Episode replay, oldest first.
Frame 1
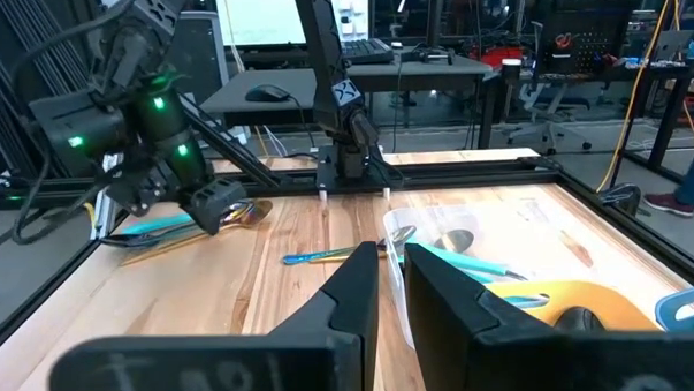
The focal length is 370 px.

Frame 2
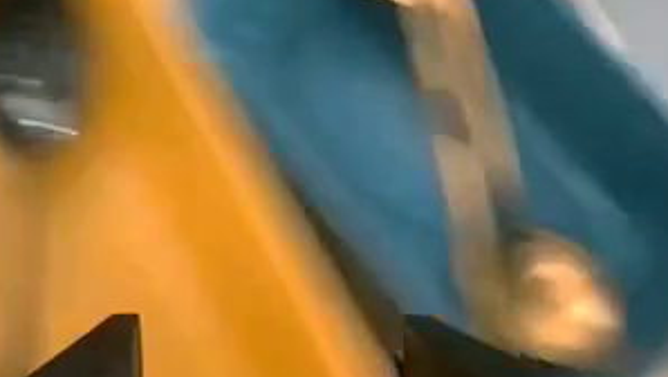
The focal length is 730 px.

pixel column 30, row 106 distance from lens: 224 mm
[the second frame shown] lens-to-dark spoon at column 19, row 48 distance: 220 mm
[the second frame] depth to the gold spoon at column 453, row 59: 309 mm
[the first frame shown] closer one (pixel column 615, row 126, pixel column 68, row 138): Pixel column 68, row 138
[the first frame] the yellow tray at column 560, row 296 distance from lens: 303 mm
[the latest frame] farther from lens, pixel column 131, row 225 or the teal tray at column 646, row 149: The teal tray at column 646, row 149
